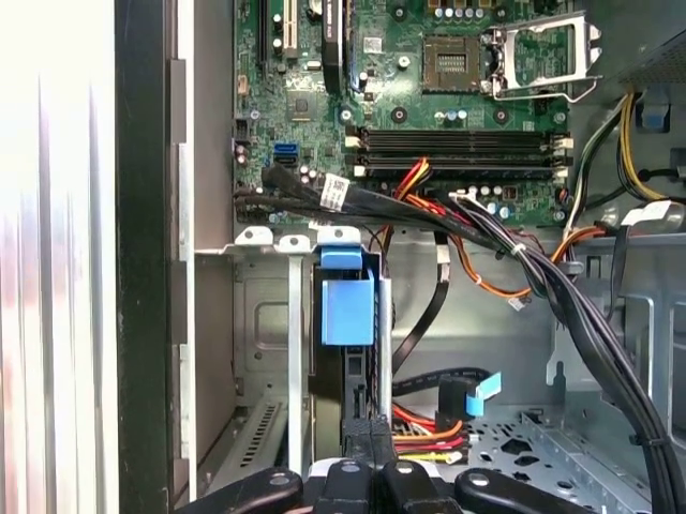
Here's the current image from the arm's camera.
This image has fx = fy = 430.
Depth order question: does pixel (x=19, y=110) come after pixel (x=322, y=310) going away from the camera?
yep
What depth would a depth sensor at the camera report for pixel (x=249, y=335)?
about 32.6 cm
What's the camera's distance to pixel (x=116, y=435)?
about 15.6 cm
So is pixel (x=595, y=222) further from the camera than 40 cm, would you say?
nope
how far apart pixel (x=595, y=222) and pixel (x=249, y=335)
about 26.3 cm
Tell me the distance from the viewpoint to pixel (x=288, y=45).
about 29.8 cm
